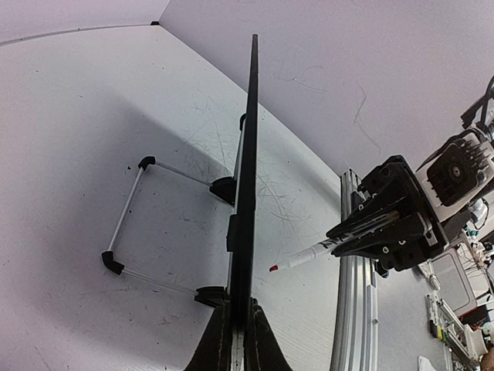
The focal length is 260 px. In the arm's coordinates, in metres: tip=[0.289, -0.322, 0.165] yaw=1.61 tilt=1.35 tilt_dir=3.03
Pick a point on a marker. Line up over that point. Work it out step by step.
Marker: pixel (325, 246)
Where the gripper would land: (136, 356)
Offset right in the image ≈ 0.082 m
Offset up in the image ≈ 0.069 m
Image right, in the arm's axes = (cos(yaw), sin(yaw)) = (cos(1.61), sin(1.61)) = (-0.039, 0.999)
Image up, in the arm's axes = (-sin(yaw), cos(yaw)) = (-0.999, -0.039)
Move = offset right × image right + offset up × image up = 0.082 × (-0.039, 0.999) + 0.069 × (-0.999, -0.039) = (-0.072, 0.079) m
Target = tip + move = (0.289, -0.322) + (-0.072, 0.079) = (0.217, -0.243) m
Distance to move = √((-0.072)² + 0.079²) = 0.107 m
Already lined up (within 0.02 m)? 0.107 ≥ 0.02, so no
